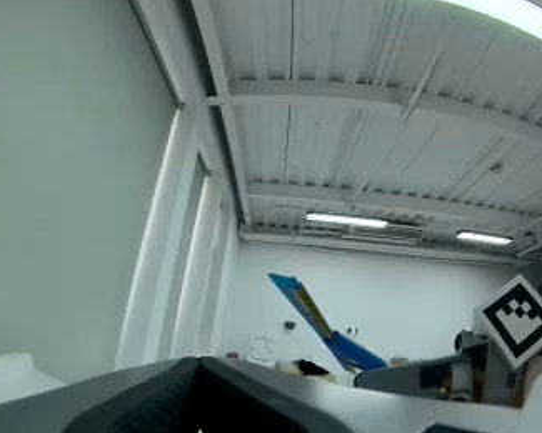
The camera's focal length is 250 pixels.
Work out whether the point at (267, 99) or the point at (82, 327) is the more distant one. -> The point at (267, 99) is further.
Work out whether the point at (104, 367) or the point at (165, 225) is the more distant one. -> The point at (165, 225) is further.
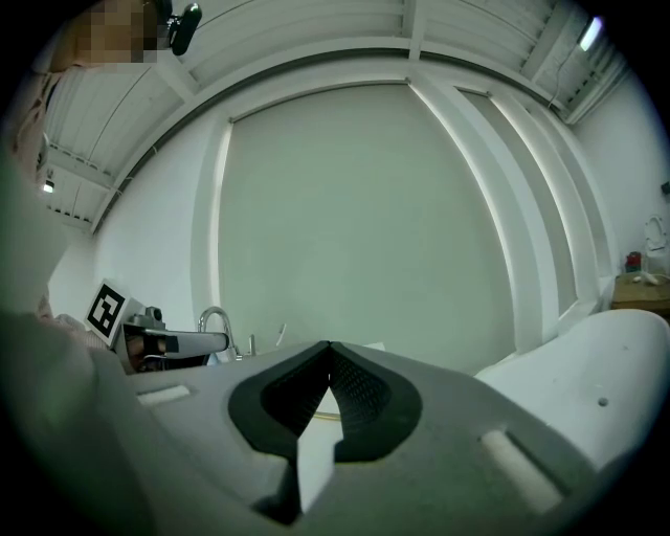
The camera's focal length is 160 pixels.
Work out whether the point at (219, 216) or the point at (363, 198) is the more distant one. -> The point at (219, 216) is further.
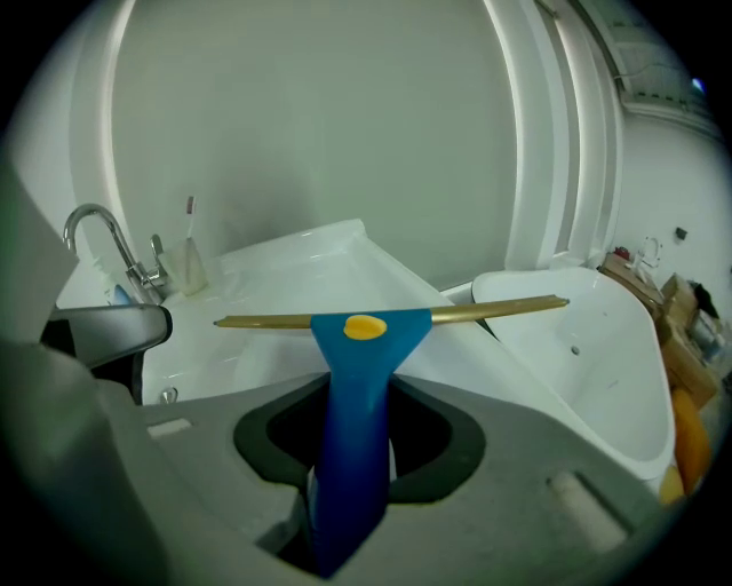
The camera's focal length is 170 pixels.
Work out whether the point at (420, 187) or the point at (421, 231) is the more distant one. -> The point at (421, 231) is further.
